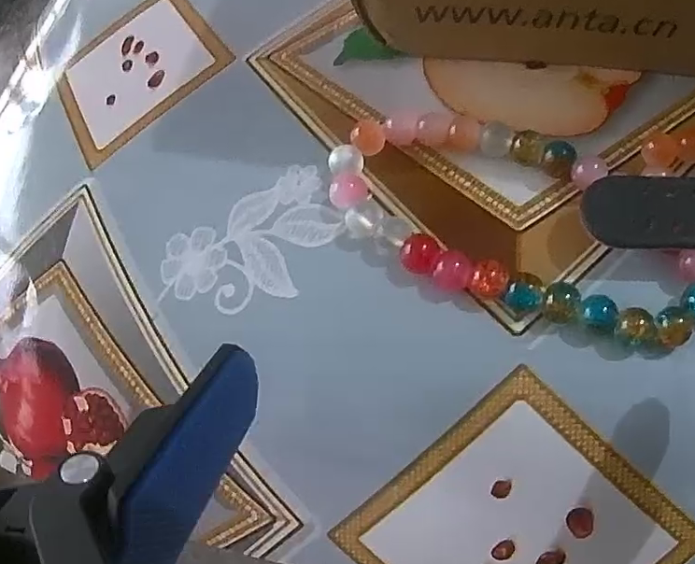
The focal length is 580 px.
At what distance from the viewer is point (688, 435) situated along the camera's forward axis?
11.7 cm

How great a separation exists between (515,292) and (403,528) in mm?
66

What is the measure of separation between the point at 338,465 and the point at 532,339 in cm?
5.8

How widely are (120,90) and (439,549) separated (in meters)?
0.192

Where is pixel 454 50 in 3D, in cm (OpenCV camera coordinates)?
(3.2, -7.2, 16.6)

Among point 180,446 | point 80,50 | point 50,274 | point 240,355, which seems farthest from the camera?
point 80,50

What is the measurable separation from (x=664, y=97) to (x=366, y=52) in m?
0.098

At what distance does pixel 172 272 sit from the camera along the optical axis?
0.557 feet

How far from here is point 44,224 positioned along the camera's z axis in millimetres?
192

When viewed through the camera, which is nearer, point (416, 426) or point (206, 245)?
point (416, 426)

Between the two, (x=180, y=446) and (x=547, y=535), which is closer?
(x=180, y=446)

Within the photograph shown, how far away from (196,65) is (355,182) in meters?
0.090

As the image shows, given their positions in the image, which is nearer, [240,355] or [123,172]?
[240,355]

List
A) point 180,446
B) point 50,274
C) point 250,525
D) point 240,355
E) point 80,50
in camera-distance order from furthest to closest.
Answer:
point 80,50 → point 50,274 → point 250,525 → point 240,355 → point 180,446

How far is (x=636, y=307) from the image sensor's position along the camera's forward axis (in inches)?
5.12

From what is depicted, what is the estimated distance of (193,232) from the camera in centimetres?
17.3

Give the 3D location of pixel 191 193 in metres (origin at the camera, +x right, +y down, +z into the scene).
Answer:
(-0.051, -0.026, 0.178)

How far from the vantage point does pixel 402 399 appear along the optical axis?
0.140m

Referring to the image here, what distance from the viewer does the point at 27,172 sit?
205mm

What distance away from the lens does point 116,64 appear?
0.696 ft

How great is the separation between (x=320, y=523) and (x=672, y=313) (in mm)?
102

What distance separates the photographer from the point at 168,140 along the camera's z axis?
18.9cm

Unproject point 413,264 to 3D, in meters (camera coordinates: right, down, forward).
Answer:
(0.017, -0.004, 0.146)
